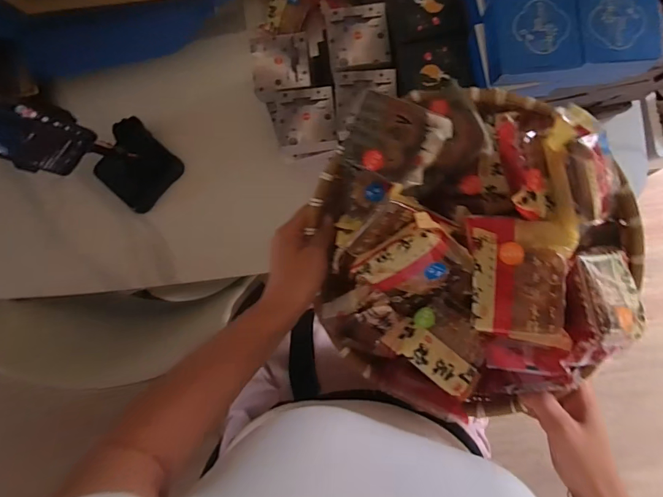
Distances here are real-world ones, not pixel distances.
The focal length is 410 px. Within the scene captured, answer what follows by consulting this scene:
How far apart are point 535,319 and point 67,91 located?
84.6cm

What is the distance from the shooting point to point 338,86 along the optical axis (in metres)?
0.556

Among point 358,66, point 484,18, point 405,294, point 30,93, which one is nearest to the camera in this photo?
point 405,294

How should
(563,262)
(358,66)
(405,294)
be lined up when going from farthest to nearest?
(358,66) > (405,294) > (563,262)

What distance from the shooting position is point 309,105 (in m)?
0.595

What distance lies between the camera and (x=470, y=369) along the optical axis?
1.273 ft

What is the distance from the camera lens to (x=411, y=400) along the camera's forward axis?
416mm

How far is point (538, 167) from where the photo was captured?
13.25 inches

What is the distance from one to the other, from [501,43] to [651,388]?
1428 millimetres

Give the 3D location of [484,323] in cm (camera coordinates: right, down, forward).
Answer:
(13.4, 6.5, 34.9)

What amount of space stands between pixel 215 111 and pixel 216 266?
294mm

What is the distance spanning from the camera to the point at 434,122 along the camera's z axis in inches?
14.33

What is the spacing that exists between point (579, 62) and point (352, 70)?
282mm

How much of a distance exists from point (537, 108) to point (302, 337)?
0.397 meters

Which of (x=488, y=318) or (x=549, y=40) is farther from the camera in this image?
(x=549, y=40)

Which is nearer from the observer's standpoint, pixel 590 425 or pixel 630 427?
pixel 590 425

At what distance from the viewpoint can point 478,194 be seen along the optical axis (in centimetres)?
38.9

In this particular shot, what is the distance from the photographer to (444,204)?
41.8 cm

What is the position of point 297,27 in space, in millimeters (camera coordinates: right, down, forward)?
(-60, -394, 706)

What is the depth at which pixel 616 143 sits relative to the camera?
2.359 ft

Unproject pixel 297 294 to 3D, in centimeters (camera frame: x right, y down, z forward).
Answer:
(-3.3, 4.6, 42.0)

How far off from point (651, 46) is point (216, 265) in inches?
29.39

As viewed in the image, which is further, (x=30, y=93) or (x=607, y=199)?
(x=30, y=93)
